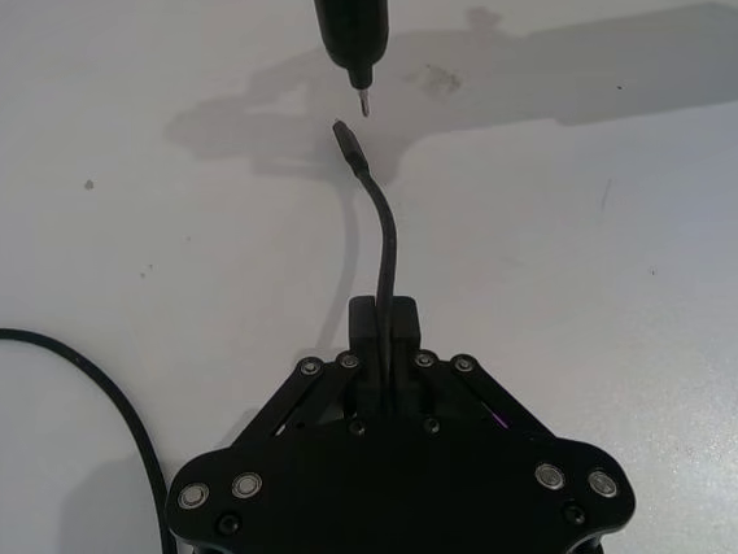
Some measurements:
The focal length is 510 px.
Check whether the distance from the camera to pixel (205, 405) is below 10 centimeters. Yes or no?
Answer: no
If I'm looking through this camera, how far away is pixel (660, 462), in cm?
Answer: 21.2 centimeters
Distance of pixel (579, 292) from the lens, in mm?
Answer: 243 millimeters
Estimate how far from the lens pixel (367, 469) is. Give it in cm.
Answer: 10.0 centimeters
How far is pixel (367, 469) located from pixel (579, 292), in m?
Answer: 0.178 meters
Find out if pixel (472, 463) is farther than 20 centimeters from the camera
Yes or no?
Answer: no
